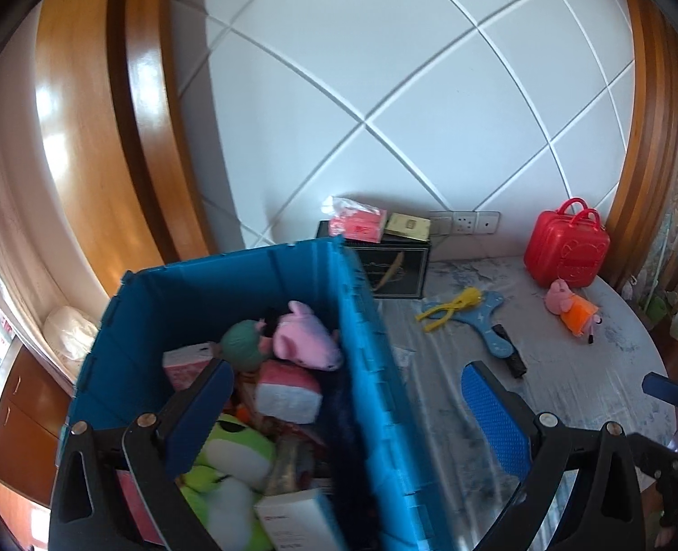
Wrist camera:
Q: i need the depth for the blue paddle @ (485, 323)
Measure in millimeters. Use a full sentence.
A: Along the camera's viewing axis, the blue paddle @ (485, 323) is 630 mm out.
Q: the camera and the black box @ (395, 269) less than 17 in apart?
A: no
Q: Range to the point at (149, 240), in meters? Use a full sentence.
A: From the viewpoint of this photo, the point at (149, 240) is 0.569 m away.
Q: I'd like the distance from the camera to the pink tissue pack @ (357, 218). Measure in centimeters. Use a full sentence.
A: The pink tissue pack @ (357, 218) has a depth from the camera of 62.0 cm.
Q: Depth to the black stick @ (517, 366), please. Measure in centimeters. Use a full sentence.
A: Seen from the camera, the black stick @ (517, 366) lies at a depth of 51.2 cm.
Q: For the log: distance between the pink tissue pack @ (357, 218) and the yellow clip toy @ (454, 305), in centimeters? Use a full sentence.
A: The distance from the pink tissue pack @ (357, 218) to the yellow clip toy @ (454, 305) is 33.5 cm.
